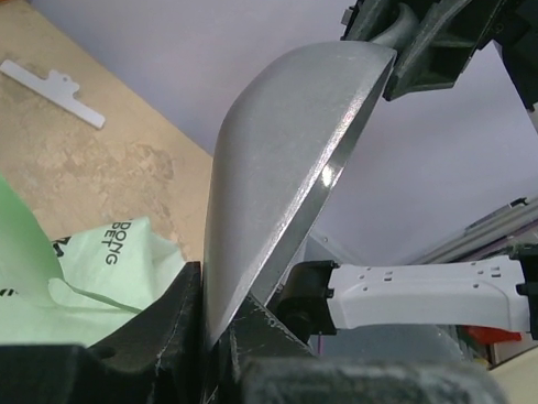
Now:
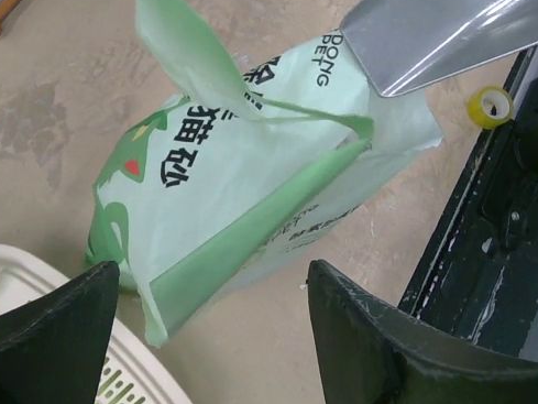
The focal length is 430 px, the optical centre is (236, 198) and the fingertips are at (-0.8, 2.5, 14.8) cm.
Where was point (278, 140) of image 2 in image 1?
[74, 328]
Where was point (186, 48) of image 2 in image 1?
out of view
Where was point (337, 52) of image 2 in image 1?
[125, 235]
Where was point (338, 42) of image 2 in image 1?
[126, 227]
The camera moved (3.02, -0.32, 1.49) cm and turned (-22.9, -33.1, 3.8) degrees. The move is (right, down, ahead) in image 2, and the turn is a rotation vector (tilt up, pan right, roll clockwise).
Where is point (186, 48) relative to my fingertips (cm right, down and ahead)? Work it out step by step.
Match in image 1: out of view, so can't triangulate
Estimated depth: about 23.3 cm
Right of the camera = (x - centre x) * depth / focal length = (186 - 236) * 23.3 / 430 = -2.7 cm
Down from the camera = (y - centre y) * depth / focal length = (48 - 198) * 23.3 / 430 = -8.1 cm
From the fingertips = (right, down, depth) - fingertips = (-2.7, -8.1, 23.3) - (-0.8, 2.5, 14.8) = (-1.9, -10.6, 8.5) cm
Between the fingers? no
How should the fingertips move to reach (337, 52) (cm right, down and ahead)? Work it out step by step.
Match in image 1: (125, 235)
Lens distortion: small
With the camera's turn undone = (125, 235) rotated by (22.9, 33.1, -3.8) degrees = (382, 51)
Shift in x = 382 - 337 = 45 px
Pixels from centre = 382 - 236 = 146 px
Depth = (focal length * move right - pixels from centre * move ahead) / shift = (430 * 3.02 - 146 * 1.49) / 45 = (1298.6 - 217.54) / 45 = 1081.06 / 45 = 24.0 cm
Right of the camera = (x - centre x) * depth / focal length = (337 - 236) * 24.0 / 430 = 5.6 cm
Down from the camera = (y - centre y) * depth / focal length = (52 - 198) * 24.0 / 430 = -8.1 cm
From the fingertips = (right, down, depth) - fingertips = (5.6, -8.1, 24.0) - (-0.8, 2.5, 14.8) = (6.4, -10.6, 9.2) cm
Between the fingers? no
